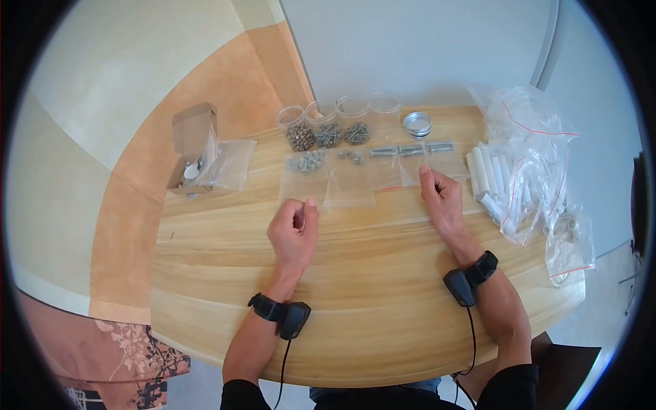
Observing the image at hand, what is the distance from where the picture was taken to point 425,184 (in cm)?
30.0

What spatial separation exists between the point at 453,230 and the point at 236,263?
0.409 m

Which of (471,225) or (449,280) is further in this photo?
(471,225)

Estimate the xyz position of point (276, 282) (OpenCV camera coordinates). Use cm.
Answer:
(-8.3, 12.6, 32.0)

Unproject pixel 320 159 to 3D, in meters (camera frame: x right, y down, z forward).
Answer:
(-0.013, -0.098, 0.448)

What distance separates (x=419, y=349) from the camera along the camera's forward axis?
26.2cm

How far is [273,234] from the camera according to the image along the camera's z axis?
311 mm

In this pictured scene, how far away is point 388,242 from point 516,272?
268mm

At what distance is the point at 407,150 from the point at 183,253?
592 millimetres

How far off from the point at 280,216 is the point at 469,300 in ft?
1.101

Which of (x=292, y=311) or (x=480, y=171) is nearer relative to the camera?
(x=292, y=311)

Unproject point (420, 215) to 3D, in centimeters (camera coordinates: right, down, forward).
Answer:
(17.2, 2.0, 36.2)

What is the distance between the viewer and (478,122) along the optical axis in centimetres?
40.5

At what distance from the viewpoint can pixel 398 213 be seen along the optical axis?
37.1 centimetres

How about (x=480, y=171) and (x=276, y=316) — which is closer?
(x=276, y=316)

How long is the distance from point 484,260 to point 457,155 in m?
0.239

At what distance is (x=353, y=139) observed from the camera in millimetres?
447

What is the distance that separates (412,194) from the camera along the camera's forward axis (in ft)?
1.243

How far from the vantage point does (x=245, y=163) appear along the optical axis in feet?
1.555

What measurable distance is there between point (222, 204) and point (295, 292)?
0.283 meters

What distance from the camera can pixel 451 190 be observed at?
28.2cm
